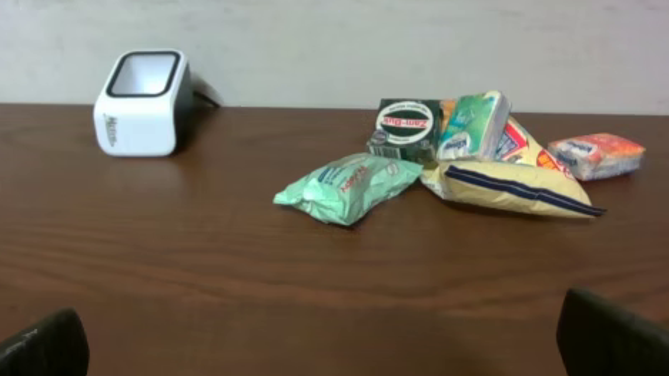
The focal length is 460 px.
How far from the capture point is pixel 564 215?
391mm

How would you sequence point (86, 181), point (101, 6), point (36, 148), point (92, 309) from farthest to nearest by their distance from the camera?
point (101, 6) > point (36, 148) > point (86, 181) > point (92, 309)

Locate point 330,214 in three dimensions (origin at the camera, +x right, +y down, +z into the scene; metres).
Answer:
(-0.004, 0.022, 0.386)

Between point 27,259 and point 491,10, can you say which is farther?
point 491,10

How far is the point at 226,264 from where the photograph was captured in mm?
360

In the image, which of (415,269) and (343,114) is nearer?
(415,269)

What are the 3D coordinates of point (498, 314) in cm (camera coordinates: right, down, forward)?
(11.0, 8.5, 32.0)

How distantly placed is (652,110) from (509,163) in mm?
337

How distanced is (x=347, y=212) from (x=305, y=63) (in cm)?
27.7

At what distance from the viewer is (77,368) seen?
0.086 meters

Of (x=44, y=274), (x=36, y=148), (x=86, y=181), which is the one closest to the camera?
(x=44, y=274)

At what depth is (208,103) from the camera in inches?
24.51

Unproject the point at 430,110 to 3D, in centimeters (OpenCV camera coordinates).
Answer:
(9.4, -7.7, 46.0)

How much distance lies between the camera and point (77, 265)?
1.166 ft

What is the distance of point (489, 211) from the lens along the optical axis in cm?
41.9

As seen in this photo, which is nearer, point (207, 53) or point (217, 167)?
point (217, 167)

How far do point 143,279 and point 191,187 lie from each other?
0.129m

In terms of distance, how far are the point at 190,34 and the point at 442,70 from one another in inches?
12.64

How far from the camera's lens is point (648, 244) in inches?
15.06

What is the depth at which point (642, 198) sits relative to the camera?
1.436 feet

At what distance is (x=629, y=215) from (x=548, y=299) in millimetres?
148

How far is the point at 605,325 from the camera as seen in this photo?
0.260 ft

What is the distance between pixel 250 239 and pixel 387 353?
15.0cm
